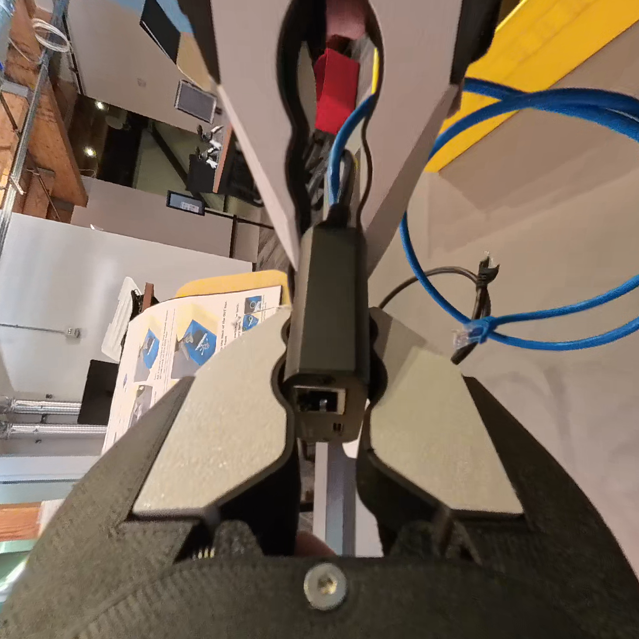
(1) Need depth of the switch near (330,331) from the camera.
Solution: Approx. 0.09 meters.
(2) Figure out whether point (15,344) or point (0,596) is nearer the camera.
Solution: Point (0,596).
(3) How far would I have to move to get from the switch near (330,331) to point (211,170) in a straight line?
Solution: Approx. 3.07 meters.
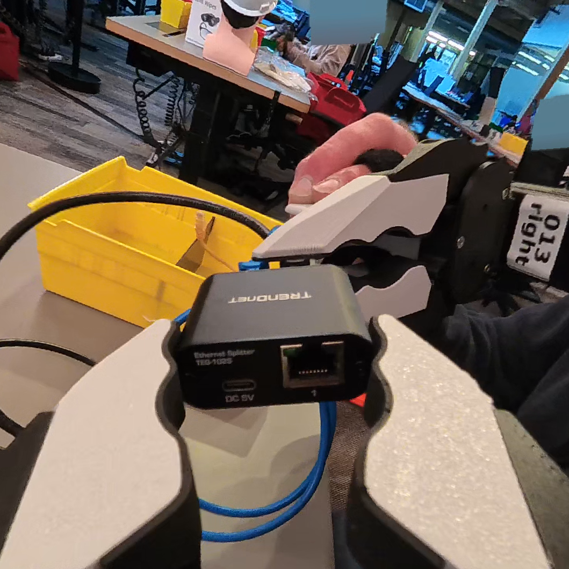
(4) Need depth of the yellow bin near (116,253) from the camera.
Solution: Approx. 0.44 meters.
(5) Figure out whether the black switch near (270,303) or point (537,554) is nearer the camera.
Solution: Point (537,554).
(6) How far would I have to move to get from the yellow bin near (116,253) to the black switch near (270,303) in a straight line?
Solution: Approx. 0.36 meters.
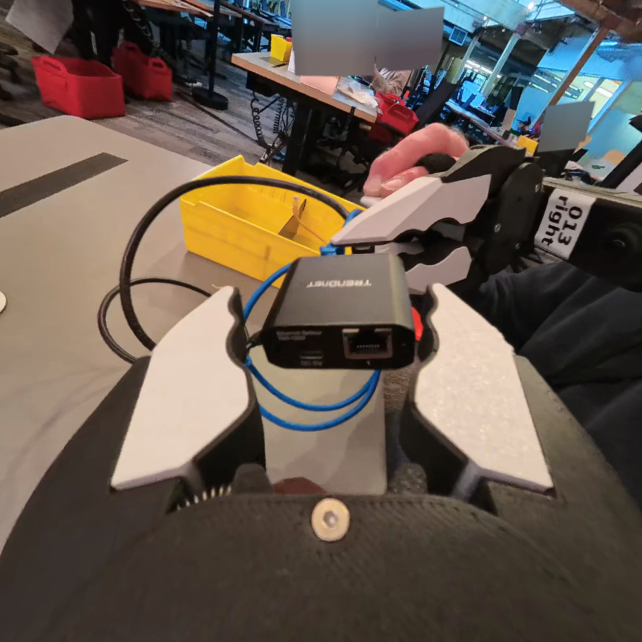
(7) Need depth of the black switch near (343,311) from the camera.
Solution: Approx. 0.10 meters.
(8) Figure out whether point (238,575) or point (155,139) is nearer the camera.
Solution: Point (238,575).
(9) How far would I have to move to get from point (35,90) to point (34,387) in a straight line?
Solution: Approx. 3.15 meters.
